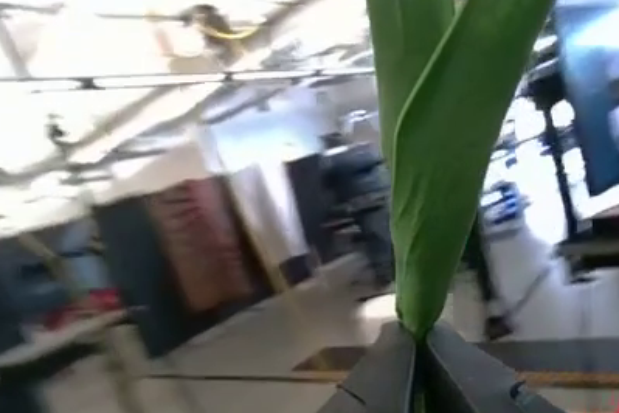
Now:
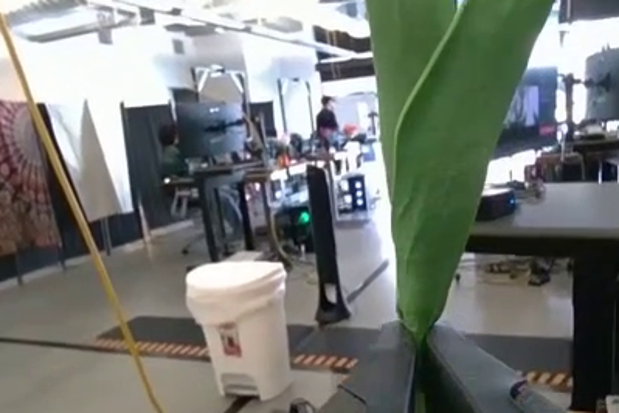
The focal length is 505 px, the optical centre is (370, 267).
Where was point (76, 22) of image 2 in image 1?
[240, 99]
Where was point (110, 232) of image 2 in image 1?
[288, 274]
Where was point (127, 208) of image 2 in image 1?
[301, 251]
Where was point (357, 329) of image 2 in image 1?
[525, 342]
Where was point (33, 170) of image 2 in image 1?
[224, 232]
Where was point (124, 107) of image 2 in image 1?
[286, 163]
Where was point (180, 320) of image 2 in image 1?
[360, 348]
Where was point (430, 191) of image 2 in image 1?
moved
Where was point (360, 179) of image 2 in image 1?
[510, 186]
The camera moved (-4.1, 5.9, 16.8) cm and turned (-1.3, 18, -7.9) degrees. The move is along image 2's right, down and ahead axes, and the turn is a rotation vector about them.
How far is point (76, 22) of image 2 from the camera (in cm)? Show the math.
Match in image 1: (240, 99)
Lens distortion: small
Without the rotation = (240, 99) rotated by (1.3, -18, 7.9) degrees = (78, 31)
Disparity in y = 31 - 22 = 9 px, too small to triangulate
Estimated depth ~ 475.4 cm
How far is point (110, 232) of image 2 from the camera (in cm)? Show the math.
Match in image 1: (288, 274)
Lens distortion: small
Without the rotation = (288, 274) rotated by (1.3, -18, 7.9) degrees = (111, 238)
Disparity in y = 238 - 232 = 6 px, too small to triangulate
Estimated depth ~ 544.9 cm
